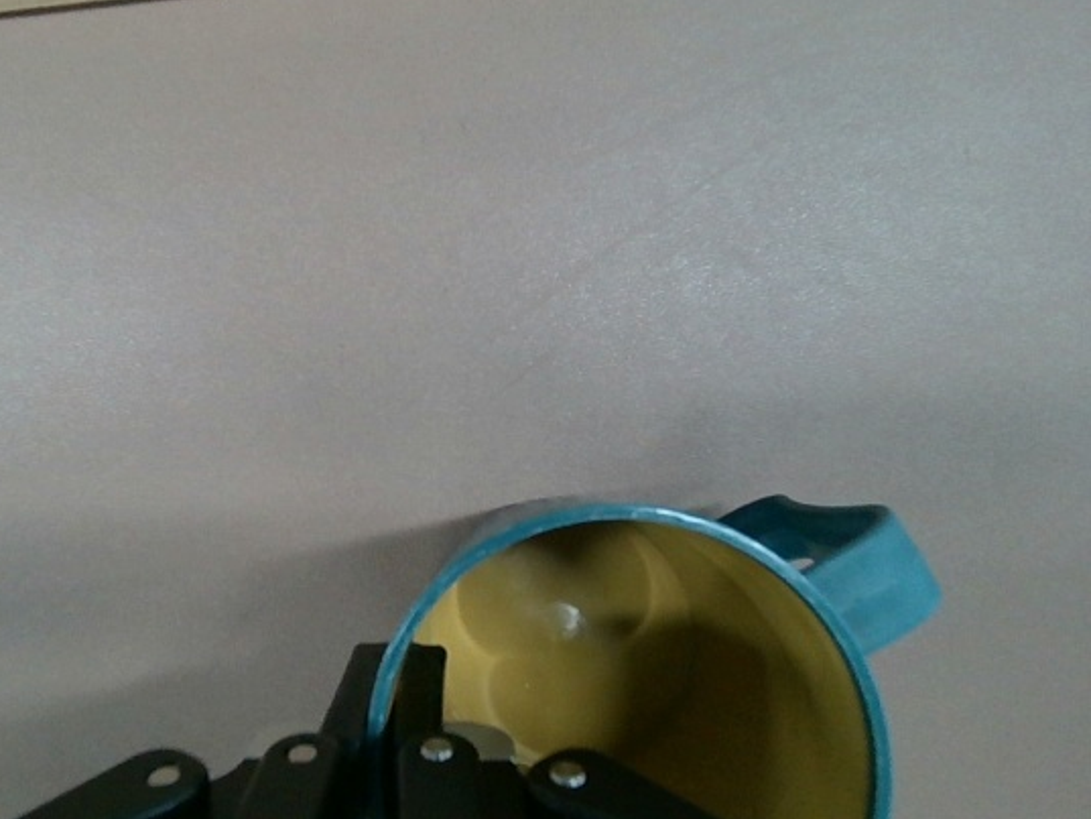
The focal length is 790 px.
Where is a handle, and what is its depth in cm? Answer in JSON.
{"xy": [872, 572], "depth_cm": 15.1}
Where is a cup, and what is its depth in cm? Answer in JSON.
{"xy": [691, 647], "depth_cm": 20.0}
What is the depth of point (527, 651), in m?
0.208
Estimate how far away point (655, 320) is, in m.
0.217
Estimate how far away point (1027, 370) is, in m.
0.220
